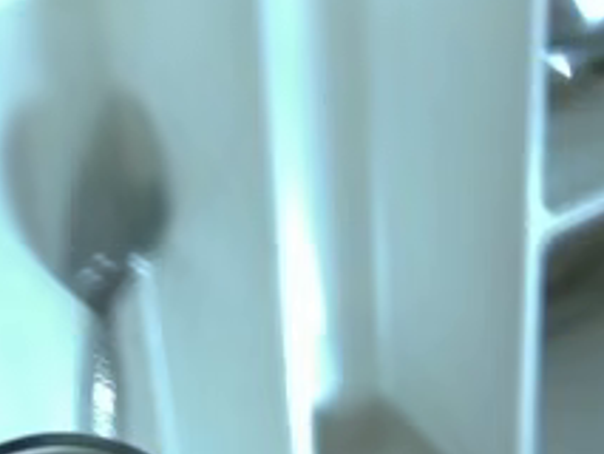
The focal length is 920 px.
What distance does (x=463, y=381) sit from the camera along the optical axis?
0.304 metres

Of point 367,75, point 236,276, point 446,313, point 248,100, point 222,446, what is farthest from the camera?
point 446,313

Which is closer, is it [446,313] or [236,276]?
[236,276]

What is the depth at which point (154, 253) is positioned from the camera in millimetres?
236

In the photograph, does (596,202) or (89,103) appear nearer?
(89,103)

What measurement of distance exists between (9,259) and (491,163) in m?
0.131

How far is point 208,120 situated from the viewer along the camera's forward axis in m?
0.207

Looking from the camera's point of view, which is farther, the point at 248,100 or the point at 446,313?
the point at 446,313

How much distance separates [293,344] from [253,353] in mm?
11

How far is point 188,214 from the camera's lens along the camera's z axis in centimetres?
22.3

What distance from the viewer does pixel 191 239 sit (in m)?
0.226

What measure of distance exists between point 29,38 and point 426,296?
0.150 m

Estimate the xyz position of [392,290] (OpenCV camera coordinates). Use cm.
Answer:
(2.7, 2.0, 30.6)

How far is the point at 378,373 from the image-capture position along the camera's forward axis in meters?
0.318

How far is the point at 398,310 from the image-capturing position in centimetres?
30.8

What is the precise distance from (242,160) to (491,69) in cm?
8.0

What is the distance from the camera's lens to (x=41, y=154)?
21.5 centimetres

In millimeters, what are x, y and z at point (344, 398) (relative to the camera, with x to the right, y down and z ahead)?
(12, 56, 313)

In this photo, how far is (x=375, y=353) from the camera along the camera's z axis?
1.033 ft

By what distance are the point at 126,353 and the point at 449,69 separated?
4.51 inches

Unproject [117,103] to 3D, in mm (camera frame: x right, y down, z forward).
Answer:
(-45, -30, 222)

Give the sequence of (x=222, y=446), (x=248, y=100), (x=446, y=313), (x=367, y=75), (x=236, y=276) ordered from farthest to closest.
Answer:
1. (x=446, y=313)
2. (x=367, y=75)
3. (x=222, y=446)
4. (x=236, y=276)
5. (x=248, y=100)

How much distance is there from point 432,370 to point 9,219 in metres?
0.152
